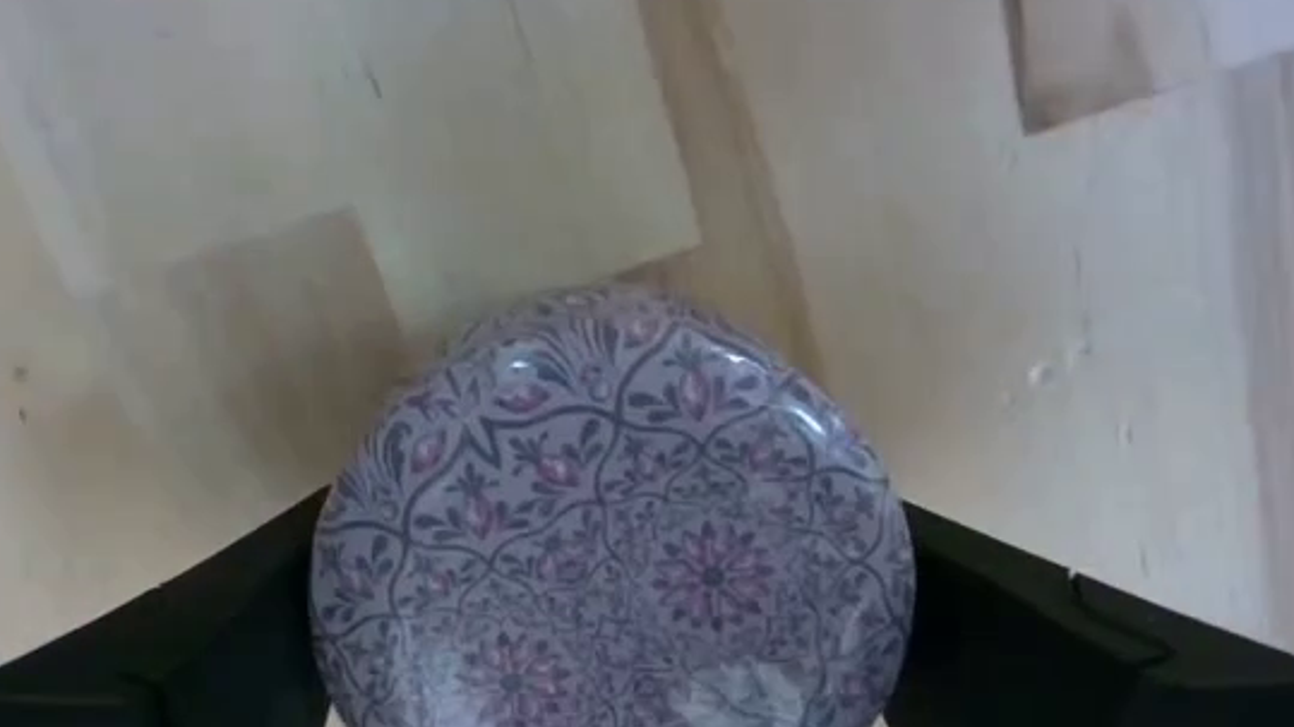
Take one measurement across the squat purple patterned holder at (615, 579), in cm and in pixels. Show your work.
Physical size ≈ 6.1 cm
Edges: (315, 556), (911, 556)
Size in pixels = 911 - 315 = 596 px
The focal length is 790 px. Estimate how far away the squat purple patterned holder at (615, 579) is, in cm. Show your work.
Distance from the camera = focal length * physical size / size in pixels = 790 * 6.1 / 596 = 8.1 cm
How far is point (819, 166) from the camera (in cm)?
10.7
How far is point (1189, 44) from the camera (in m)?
0.101
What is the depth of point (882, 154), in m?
0.106
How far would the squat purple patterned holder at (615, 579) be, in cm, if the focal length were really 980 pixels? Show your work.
Distance from the camera = focal length * physical size / size in pixels = 980 * 6.1 / 596 = 10.0 cm
